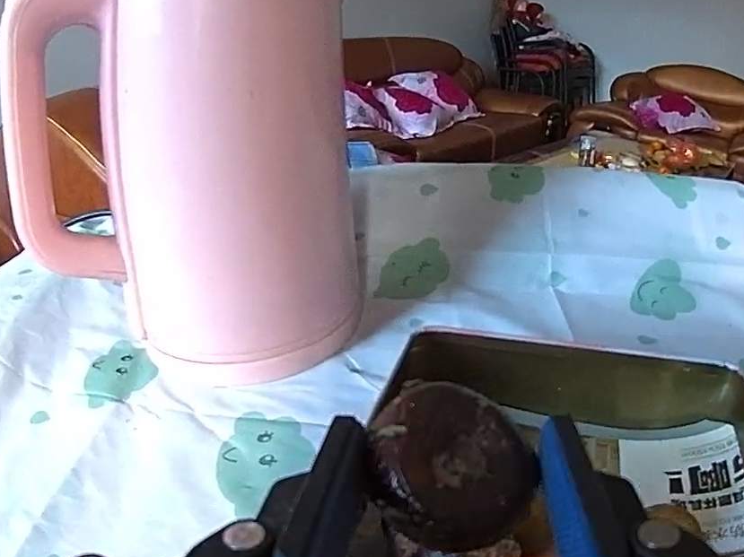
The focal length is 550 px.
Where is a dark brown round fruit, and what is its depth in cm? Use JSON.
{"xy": [455, 474], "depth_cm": 10.8}
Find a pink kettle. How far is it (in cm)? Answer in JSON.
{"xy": [231, 251], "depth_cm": 24.5}
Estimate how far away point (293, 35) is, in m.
0.220
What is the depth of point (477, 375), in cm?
24.7
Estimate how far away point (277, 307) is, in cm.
26.6
